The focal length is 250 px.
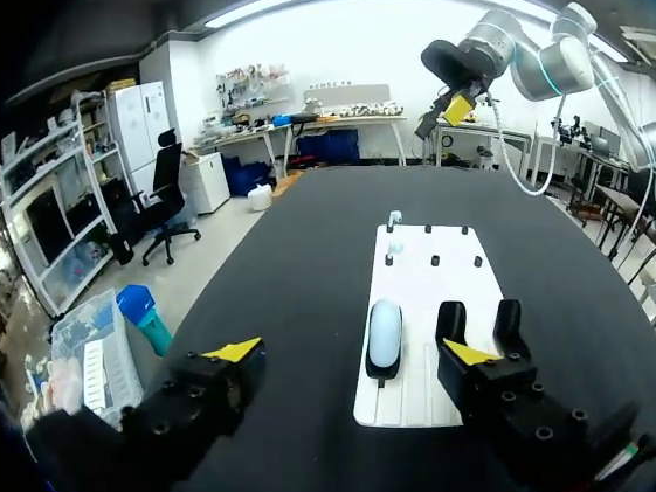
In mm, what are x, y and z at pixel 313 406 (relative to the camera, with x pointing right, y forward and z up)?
(-16, 181, -138)

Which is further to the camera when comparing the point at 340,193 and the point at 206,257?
the point at 206,257

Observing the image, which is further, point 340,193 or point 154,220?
point 154,220

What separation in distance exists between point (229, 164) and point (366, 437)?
3.389 metres

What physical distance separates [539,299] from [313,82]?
3187mm

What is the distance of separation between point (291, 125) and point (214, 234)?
1.381 meters

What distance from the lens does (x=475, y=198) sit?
1.527 ft

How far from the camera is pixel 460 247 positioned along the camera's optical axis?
31.6 centimetres

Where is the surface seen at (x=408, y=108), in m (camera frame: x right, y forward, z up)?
(0.907, 2.476, 1.644)

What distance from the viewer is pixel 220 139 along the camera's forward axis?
104.54 inches

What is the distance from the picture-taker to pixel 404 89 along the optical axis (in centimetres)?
238.0

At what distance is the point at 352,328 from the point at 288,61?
132.09 inches

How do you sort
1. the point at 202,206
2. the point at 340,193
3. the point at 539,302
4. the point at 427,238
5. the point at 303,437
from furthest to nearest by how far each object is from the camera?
the point at 202,206, the point at 340,193, the point at 427,238, the point at 539,302, the point at 303,437

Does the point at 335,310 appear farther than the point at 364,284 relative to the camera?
No

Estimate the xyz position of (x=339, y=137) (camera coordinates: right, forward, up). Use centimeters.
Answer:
(11.0, 259.9, 122.8)

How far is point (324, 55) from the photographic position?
2.363 m

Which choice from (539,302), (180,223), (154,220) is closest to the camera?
(539,302)

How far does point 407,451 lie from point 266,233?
400 mm

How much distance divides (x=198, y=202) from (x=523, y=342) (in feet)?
9.758

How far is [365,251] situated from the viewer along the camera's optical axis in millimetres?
356

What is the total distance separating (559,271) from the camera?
244 millimetres

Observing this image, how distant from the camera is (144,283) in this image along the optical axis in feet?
5.630

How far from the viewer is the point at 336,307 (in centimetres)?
27.5
